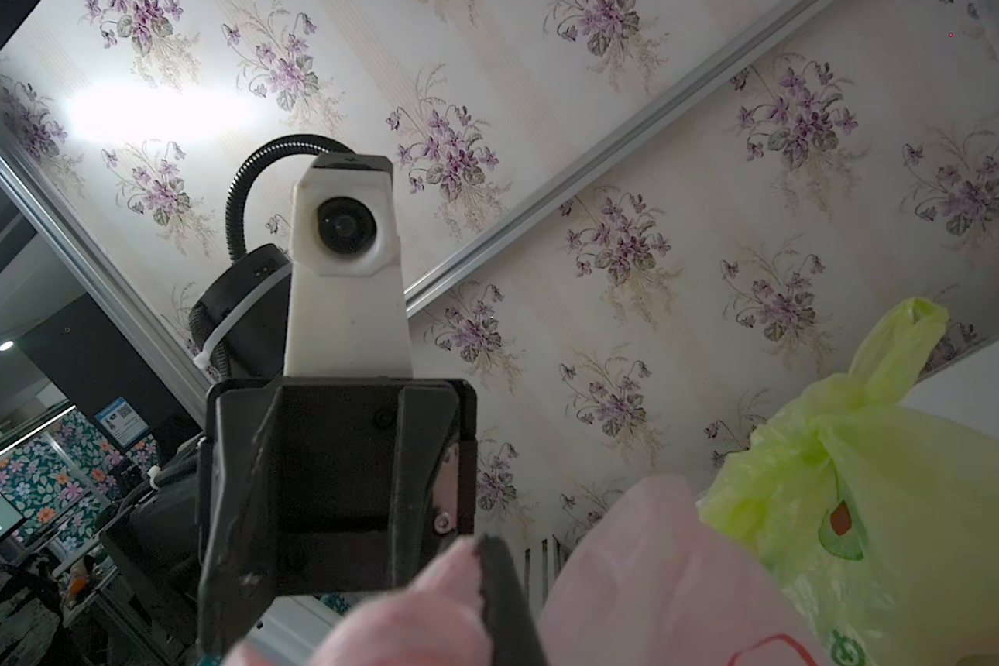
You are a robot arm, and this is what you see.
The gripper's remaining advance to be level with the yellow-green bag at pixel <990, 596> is 10.5 cm.
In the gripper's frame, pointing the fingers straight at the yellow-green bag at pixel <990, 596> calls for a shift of 26.2 cm right and 16.6 cm down.
